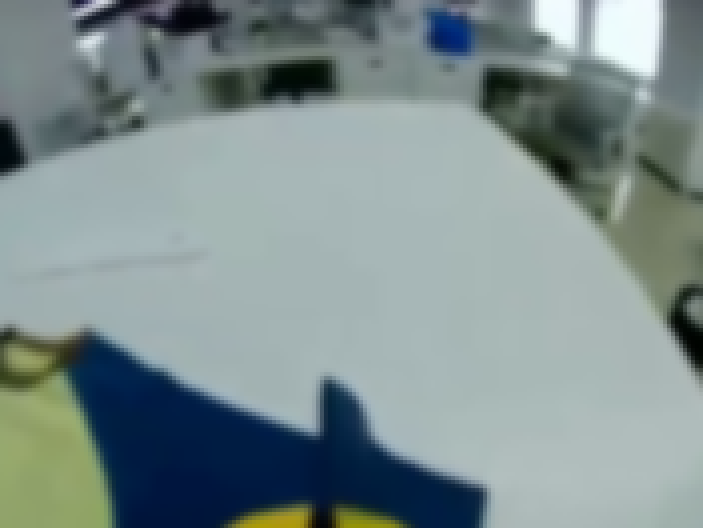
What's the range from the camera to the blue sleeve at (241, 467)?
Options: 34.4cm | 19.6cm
19.6cm

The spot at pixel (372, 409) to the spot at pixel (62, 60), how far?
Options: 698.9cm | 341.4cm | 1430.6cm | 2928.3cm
341.4cm

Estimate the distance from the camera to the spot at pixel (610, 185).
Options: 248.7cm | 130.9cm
248.7cm

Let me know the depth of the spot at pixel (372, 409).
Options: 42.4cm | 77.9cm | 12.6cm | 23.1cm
23.1cm

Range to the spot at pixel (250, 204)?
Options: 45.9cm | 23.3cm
45.9cm

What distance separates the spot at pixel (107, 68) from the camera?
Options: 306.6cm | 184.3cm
184.3cm

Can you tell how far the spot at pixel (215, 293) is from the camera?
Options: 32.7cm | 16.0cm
32.7cm

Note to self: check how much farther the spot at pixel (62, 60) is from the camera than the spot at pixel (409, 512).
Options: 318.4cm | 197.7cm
197.7cm

